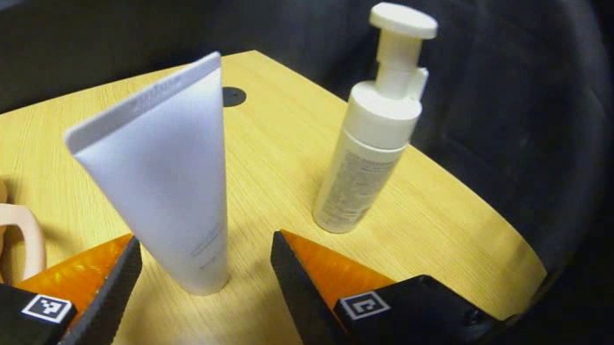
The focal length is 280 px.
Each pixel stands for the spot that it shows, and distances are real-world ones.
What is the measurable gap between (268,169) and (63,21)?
1.121 feet

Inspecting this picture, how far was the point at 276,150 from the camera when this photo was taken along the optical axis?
0.28m

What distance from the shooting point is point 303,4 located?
1.367ft

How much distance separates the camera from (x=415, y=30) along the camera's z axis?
108 millimetres

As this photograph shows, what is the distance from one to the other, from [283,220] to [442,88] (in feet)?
1.79

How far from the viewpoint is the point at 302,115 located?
1.099 ft

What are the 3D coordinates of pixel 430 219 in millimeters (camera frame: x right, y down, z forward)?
(126, 57, 255)

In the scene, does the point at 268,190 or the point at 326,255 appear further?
the point at 268,190

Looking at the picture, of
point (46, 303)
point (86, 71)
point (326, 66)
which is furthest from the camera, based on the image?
point (326, 66)

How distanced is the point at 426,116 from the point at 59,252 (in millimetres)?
700

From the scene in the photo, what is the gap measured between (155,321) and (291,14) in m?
0.52

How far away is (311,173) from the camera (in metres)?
0.27

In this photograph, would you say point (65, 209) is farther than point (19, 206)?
Yes

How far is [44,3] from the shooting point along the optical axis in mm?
157

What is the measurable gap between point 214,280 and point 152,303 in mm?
57

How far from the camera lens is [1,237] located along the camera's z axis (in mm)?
112

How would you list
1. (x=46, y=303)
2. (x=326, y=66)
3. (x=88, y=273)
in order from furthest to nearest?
1. (x=326, y=66)
2. (x=88, y=273)
3. (x=46, y=303)

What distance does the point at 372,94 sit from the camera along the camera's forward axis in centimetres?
14.5

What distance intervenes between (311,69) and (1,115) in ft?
1.89

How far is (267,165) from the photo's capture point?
268 mm

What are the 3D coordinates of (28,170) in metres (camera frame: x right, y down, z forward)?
(-0.292, 0.016, 0.187)

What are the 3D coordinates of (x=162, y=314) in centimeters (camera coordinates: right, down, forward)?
(-8.4, 11.8, 14.9)
